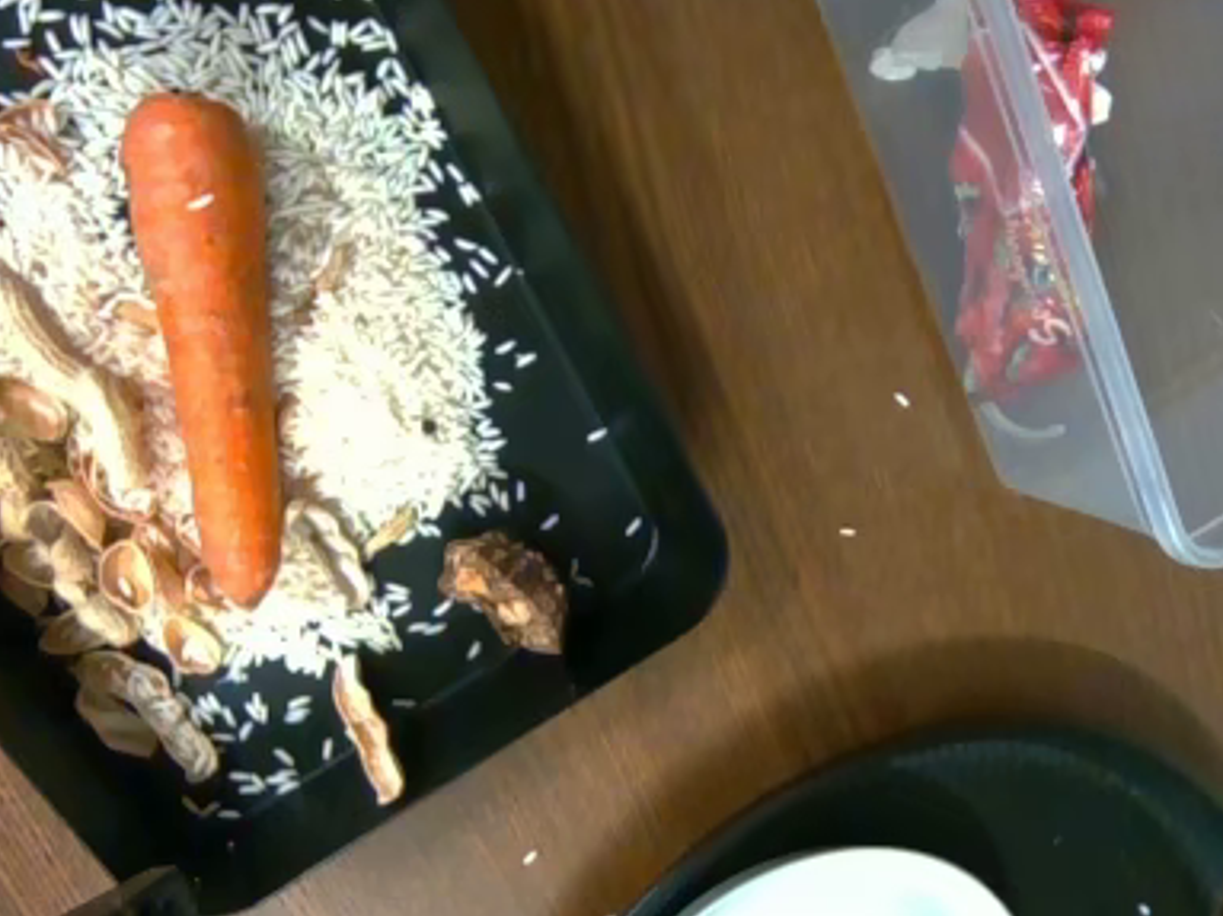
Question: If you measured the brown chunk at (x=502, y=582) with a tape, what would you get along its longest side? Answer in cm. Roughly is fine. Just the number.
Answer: 4

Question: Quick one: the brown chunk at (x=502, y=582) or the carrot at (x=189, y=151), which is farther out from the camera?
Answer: brown chunk

